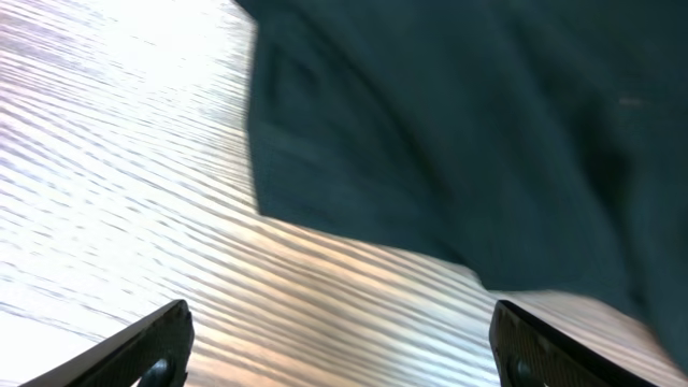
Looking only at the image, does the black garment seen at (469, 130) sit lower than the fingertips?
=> no
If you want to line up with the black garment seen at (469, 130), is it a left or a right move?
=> right
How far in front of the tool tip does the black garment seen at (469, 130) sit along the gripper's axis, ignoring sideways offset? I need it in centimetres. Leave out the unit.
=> 11.4
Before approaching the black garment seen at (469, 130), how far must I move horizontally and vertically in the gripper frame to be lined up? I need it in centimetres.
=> 6.8 to the right, 2.0 up
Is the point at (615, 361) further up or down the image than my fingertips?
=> down
